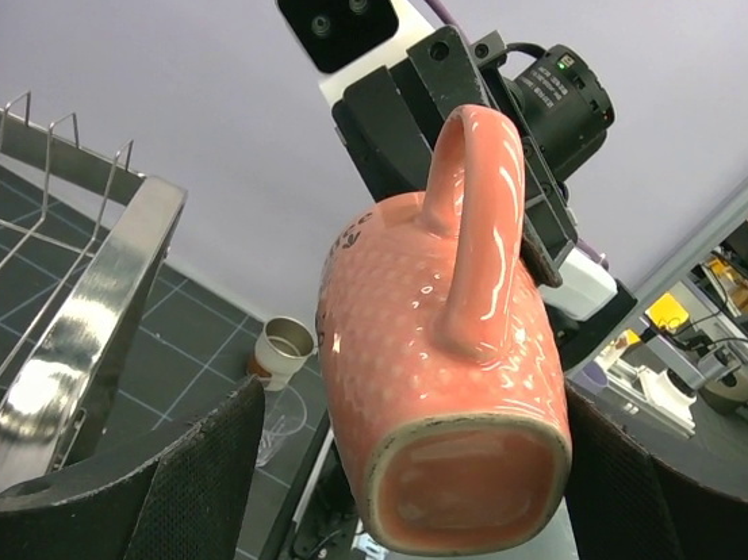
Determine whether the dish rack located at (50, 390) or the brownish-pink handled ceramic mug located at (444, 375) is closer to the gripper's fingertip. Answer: the brownish-pink handled ceramic mug
